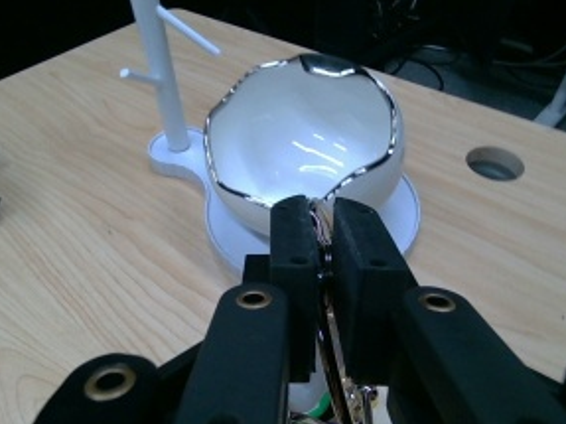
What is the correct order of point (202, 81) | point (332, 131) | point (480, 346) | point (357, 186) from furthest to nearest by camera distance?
point (202, 81) → point (332, 131) → point (357, 186) → point (480, 346)

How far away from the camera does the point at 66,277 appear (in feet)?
1.05

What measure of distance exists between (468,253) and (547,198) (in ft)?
0.32

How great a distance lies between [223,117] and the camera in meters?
0.31

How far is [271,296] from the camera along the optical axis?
0.236 feet

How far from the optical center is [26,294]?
12.19 inches

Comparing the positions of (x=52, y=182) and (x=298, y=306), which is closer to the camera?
(x=298, y=306)

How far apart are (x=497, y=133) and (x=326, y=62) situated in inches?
8.76

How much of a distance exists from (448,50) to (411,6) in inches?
10.40

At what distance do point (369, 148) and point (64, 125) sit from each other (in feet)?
1.10

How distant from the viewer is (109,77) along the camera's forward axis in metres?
0.53

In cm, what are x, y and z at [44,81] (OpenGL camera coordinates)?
(-29.6, 16.2, -53.3)

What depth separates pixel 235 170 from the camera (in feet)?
1.00

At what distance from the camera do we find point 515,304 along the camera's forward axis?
283mm

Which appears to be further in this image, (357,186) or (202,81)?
(202,81)

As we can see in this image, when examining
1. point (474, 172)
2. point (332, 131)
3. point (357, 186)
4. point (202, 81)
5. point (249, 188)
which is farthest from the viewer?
point (202, 81)

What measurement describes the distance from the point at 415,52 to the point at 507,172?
1649mm

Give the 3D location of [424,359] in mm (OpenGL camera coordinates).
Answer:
(21, -22, -62)

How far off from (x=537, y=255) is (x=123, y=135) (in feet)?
1.29

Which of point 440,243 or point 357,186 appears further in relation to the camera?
point 440,243

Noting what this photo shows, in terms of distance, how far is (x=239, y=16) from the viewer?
60.09 inches

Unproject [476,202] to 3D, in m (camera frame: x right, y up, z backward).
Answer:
(0.159, 0.008, -0.351)

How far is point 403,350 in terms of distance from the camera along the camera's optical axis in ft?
0.24
